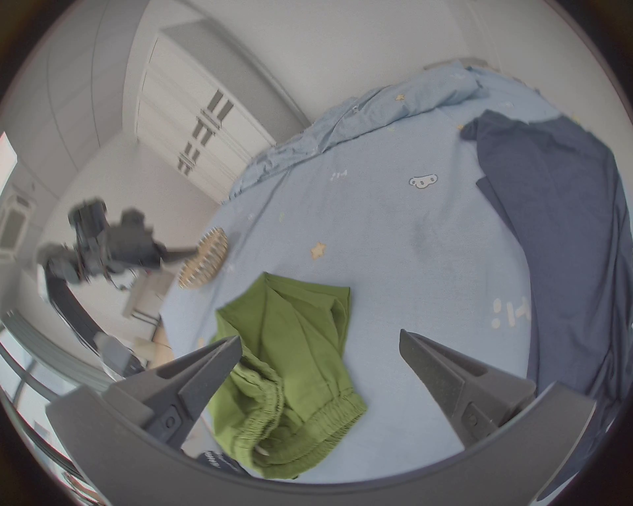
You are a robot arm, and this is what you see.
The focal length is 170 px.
What is the true 3D distance from the surface at (380,247) to the surface at (386,209)? Measure in centimeters. Answer: About 8cm.
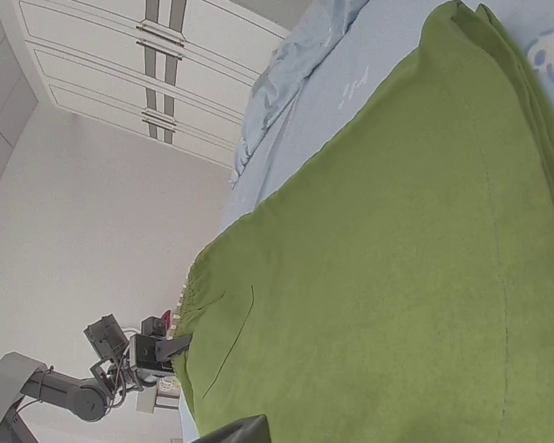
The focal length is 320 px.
What is the true 3D distance from the surface at (204,161) to the surface at (273,66)? Measure in centimeters. Answer: About 206cm.
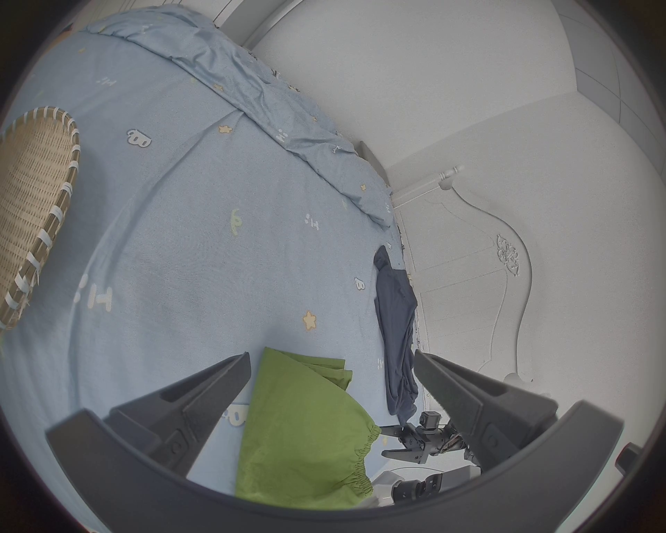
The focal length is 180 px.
What is the true 3D distance from the surface at (224,341) to the surface at (333,147)? Measure in centimeters. Answer: About 67cm.
